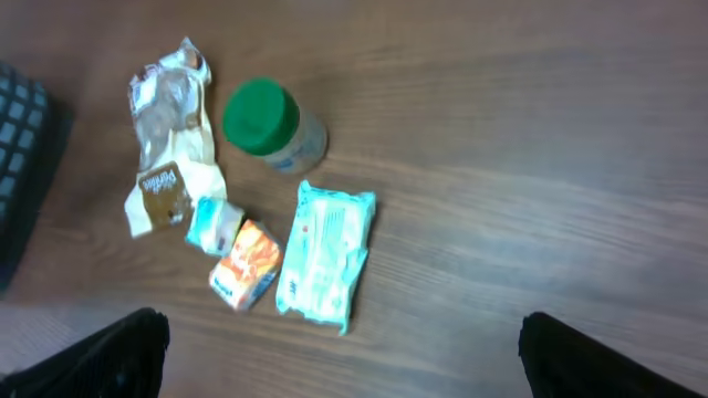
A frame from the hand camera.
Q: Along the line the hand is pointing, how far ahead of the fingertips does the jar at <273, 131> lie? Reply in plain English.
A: To be level with the jar at <273, 131>, the gripper must still advance 9 in.
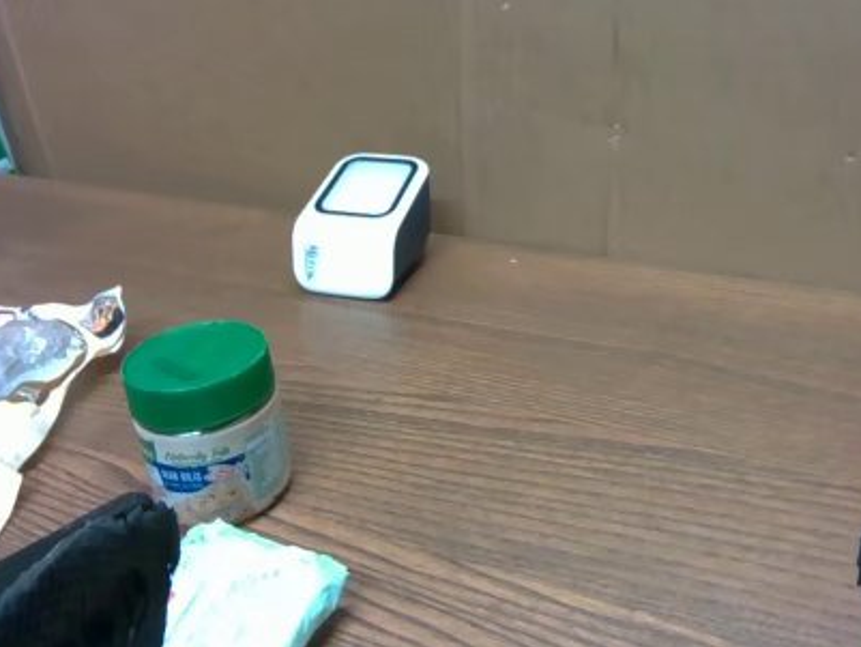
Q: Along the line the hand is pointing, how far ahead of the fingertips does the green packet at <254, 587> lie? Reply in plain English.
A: To be level with the green packet at <254, 587>, the gripper must still advance 5 in.
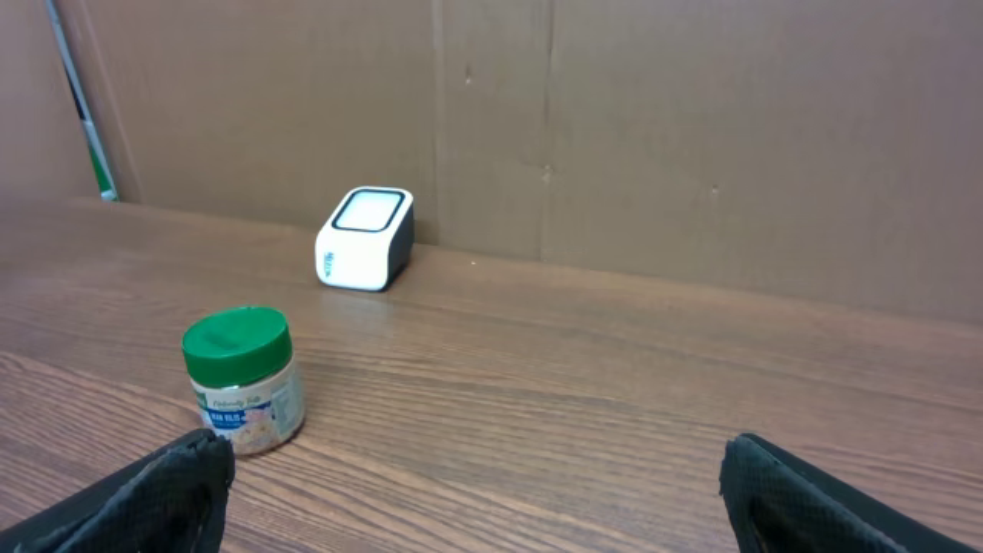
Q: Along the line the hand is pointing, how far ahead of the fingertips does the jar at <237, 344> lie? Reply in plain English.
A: To be level with the jar at <237, 344>, the gripper must still advance 8 in.
